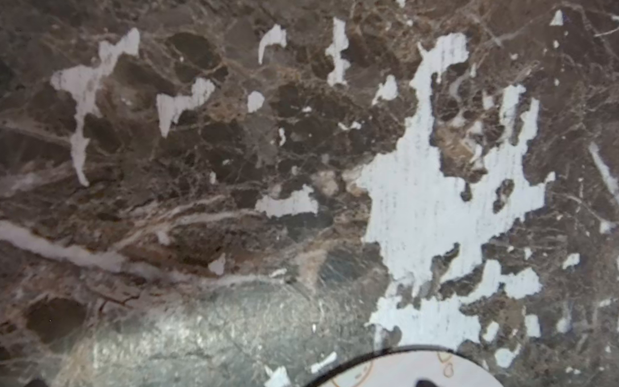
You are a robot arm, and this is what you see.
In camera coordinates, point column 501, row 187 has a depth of 182 millimetres.
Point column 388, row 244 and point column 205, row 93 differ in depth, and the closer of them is point column 205, row 93.
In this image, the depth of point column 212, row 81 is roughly 114 millimetres.
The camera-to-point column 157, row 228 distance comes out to 112 millimetres.
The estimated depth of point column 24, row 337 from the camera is 98 millimetres.
